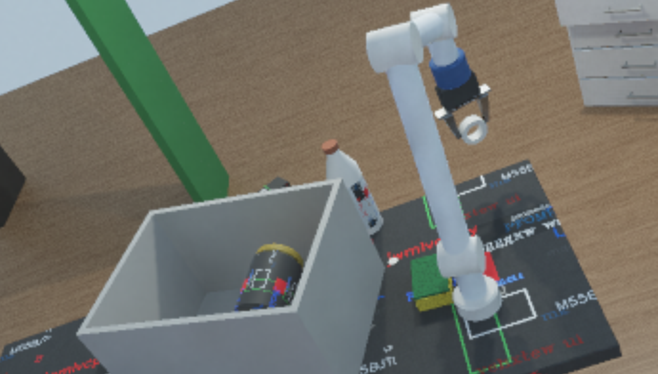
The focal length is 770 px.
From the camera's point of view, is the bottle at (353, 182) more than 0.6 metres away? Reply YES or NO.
YES
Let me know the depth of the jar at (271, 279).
roughly 1.22 metres
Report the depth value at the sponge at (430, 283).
roughly 1.30 metres
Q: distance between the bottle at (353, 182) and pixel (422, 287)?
roughly 0.26 metres
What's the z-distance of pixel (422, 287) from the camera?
roughly 1.30 metres
